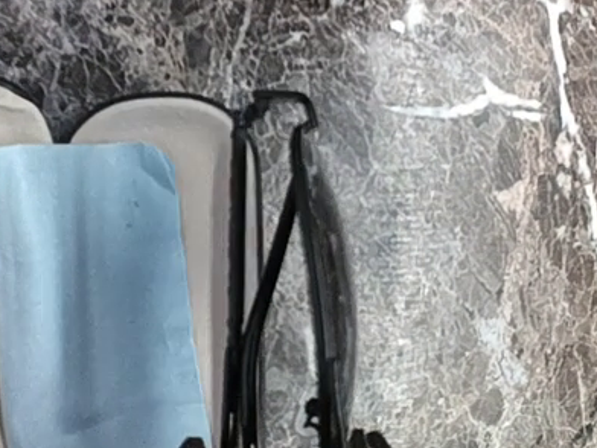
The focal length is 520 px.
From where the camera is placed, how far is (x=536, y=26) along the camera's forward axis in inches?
7.60

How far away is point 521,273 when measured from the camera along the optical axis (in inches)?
7.69

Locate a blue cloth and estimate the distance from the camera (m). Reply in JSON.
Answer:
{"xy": [95, 316], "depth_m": 0.145}

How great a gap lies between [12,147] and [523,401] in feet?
0.683

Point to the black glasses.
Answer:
(331, 285)

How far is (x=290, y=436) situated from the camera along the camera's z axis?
0.577 feet

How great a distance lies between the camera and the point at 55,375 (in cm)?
13.3

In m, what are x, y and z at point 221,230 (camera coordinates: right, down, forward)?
(-0.024, 0.002, 0.162)

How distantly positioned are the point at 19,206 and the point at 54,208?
1.1 centimetres

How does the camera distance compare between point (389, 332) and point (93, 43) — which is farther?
point (389, 332)

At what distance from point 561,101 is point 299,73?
4.49 inches

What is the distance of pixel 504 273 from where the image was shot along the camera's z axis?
193 millimetres

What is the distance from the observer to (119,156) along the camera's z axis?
0.149 m

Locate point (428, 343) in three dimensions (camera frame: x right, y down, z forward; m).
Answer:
(0.048, 0.044, 0.187)

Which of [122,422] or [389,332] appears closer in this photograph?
[122,422]

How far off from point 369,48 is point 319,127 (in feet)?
0.114

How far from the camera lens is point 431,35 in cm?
18.1

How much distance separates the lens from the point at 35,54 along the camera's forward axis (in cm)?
14.9
